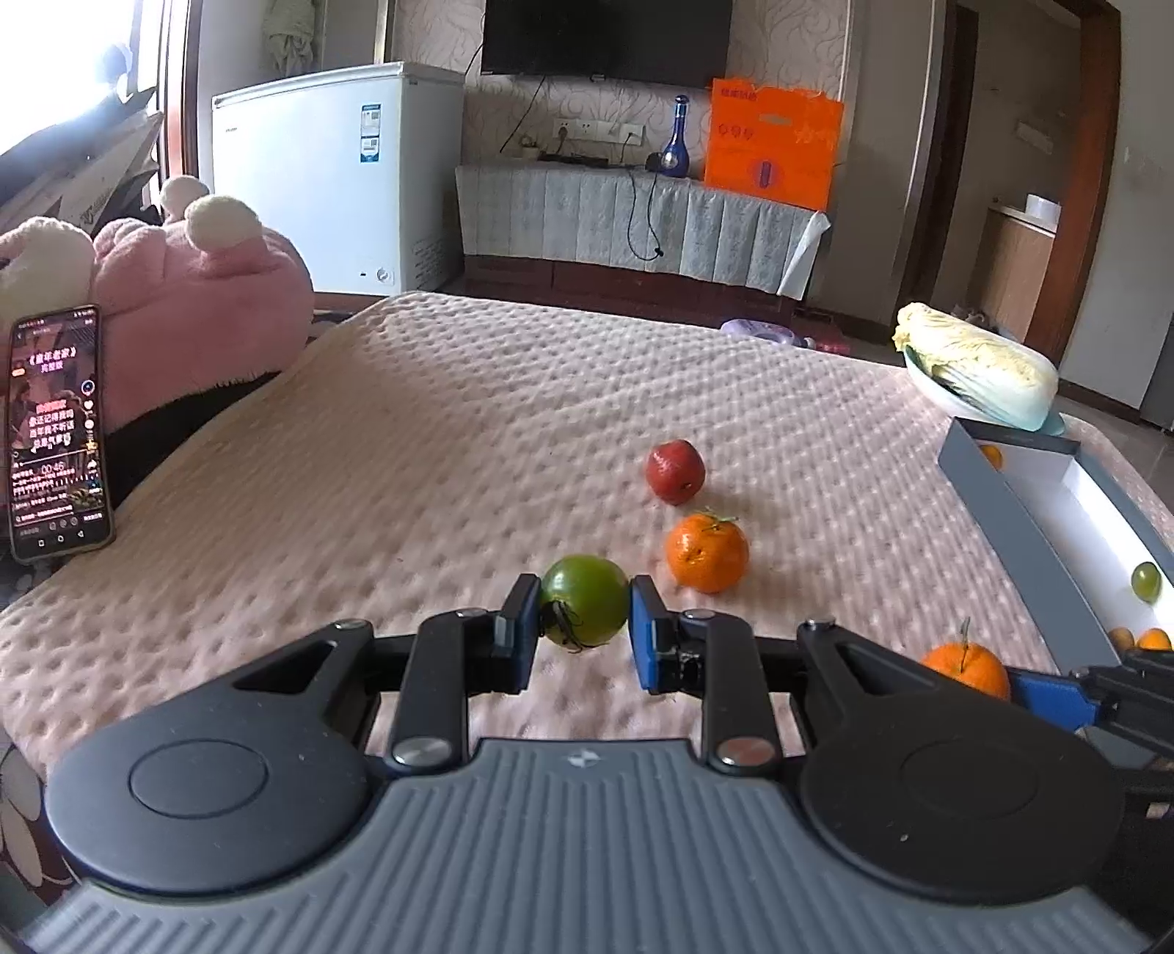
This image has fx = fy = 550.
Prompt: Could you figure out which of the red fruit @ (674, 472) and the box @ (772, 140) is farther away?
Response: The box.

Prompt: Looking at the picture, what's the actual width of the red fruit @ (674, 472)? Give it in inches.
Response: 1.3 inches.

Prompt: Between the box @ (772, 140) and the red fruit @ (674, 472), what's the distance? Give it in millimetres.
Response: 1578 millimetres.

